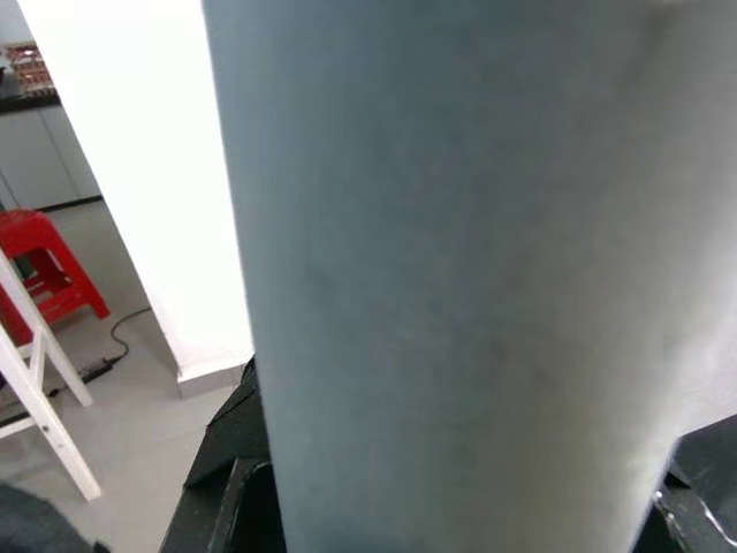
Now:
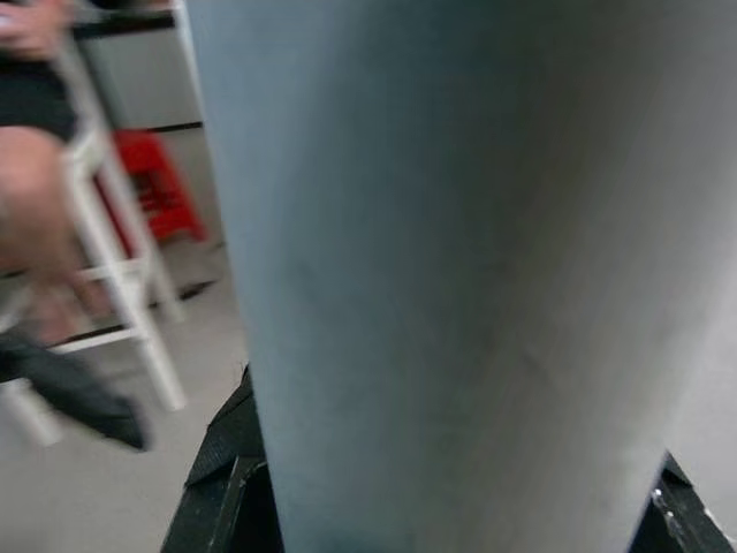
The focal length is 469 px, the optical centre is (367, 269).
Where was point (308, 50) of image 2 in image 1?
out of view
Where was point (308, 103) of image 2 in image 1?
out of view
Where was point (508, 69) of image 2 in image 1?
out of view
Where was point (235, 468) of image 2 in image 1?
on the gripper
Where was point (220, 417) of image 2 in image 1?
on the gripper
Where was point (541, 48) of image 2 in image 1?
out of view
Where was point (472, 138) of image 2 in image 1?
out of view
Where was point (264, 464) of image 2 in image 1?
on the gripper
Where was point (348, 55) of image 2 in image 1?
out of view
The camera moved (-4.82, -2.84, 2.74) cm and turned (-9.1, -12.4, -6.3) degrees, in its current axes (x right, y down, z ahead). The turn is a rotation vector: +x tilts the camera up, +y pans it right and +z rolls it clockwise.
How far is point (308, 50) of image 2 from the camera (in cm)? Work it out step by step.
In image 1: out of view, so can't triangulate
Depth by eye ≈ 4.0 cm
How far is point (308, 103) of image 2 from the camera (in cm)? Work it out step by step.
In image 1: out of view, so can't triangulate
Depth by eye ≈ 4.2 cm
